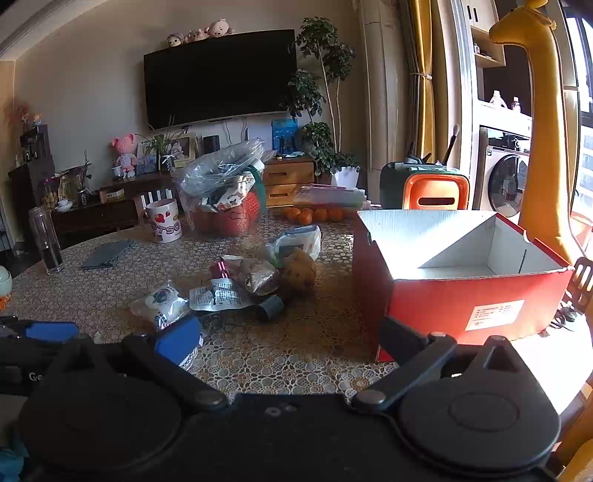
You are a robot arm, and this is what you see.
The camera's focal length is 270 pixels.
Seen from the camera, the spot at <290, 62> lies at a depth of 1.6 m.
Seen from the camera, the spot at <167, 271> lies at a depth of 0.5 m.
Seen from the camera, the spot at <329, 39> lies at a depth of 1.4 m.
Seen from the camera, the spot at <215, 76> lies at a depth of 1.7 m.
Seen from the camera, the spot at <357, 42> lies at a depth of 1.5 m.
Seen from the camera, the spot at <137, 197> lies at a depth of 1.9 m.
The estimated distance from the spot at <329, 39> to the spot at <357, 42> is 0.3 m.
Measured point to point, the spot at <290, 62> and the spot at <167, 271> are 1.8 m apart.
